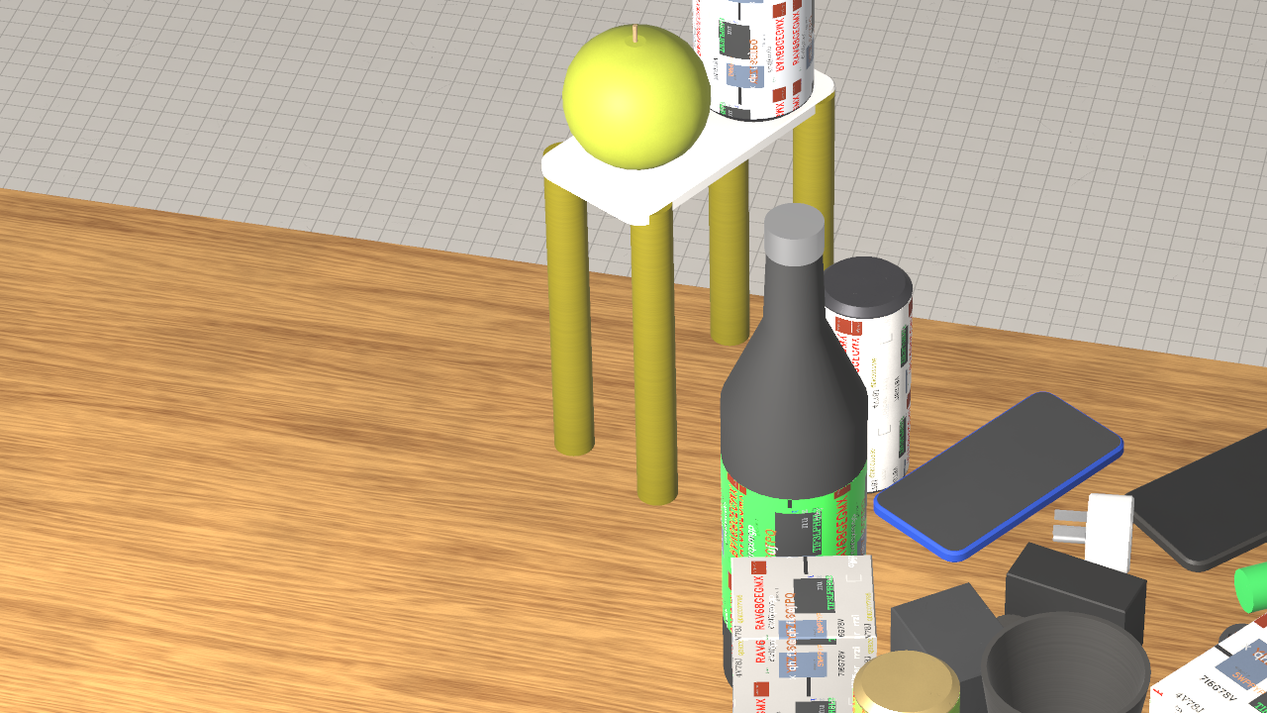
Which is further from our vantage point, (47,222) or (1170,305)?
(1170,305)

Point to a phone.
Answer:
(998, 476)

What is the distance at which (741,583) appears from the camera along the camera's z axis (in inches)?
97.13

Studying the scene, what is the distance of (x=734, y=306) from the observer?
9.160 feet

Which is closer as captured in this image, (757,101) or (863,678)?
(863,678)

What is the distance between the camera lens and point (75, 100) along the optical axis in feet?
14.34

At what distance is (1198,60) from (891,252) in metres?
0.40

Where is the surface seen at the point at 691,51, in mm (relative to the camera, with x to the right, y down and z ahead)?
(31, -162, 2579)

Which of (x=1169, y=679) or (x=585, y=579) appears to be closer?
(x=1169, y=679)

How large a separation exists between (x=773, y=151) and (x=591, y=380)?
159.8 centimetres

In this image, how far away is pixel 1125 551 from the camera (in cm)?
263.5

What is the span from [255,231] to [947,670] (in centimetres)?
67.5

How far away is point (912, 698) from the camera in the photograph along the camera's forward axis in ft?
7.82

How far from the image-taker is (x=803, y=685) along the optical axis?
8.057ft

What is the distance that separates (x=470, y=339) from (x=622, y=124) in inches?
11.83

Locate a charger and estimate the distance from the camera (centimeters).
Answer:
[1101,530], 262.8 centimeters

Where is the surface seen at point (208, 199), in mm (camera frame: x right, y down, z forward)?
(-374, -138, 4252)

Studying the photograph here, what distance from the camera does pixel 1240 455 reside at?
2.71 m

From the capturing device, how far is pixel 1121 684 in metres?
2.50
